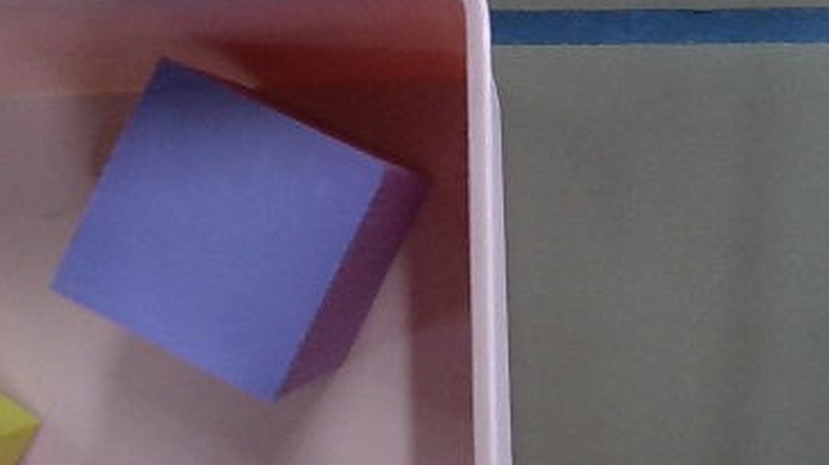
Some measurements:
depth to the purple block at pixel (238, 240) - 0.243 m.
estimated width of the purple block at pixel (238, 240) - 0.076 m.
